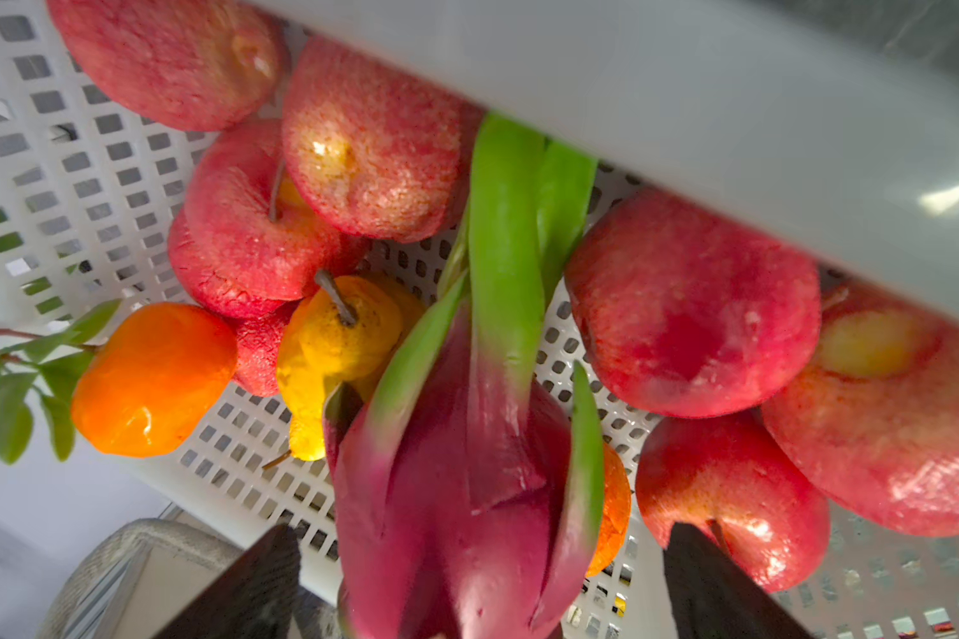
To sit at the horizontal centre of the frame, the pear at 334,337 should move right.
The way the dragon fruit at 461,530 must go, vertically in the frame, to land at the apples at 691,304 is up.
the apples at 691,304 is the destination; in depth from the camera, the pear at 334,337 goes closer
If the robot picked up the dragon fruit at 461,530, it would carry it to the apples at 691,304 by moving it to the right in the frame.
The pear at 334,337 is the target; the vertical direction the dragon fruit at 461,530 needs to travel in the image is up.
